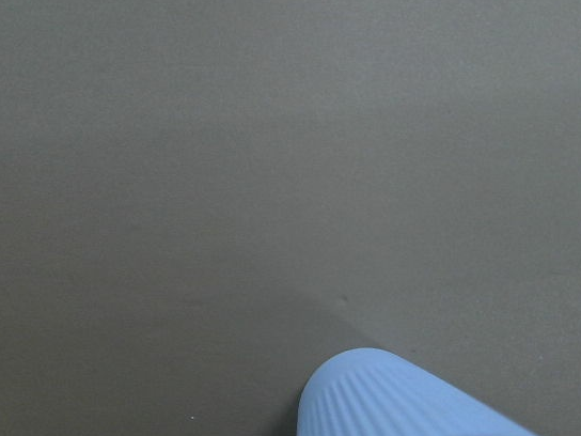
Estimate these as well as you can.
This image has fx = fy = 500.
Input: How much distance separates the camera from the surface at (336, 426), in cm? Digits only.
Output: 18.3
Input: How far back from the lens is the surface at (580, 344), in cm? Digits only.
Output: 22.2
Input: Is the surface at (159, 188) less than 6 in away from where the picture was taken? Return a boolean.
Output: false
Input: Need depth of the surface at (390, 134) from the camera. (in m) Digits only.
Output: 0.209
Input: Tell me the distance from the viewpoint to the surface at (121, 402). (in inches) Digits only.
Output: 8.0
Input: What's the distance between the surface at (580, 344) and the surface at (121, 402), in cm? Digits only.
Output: 20.1
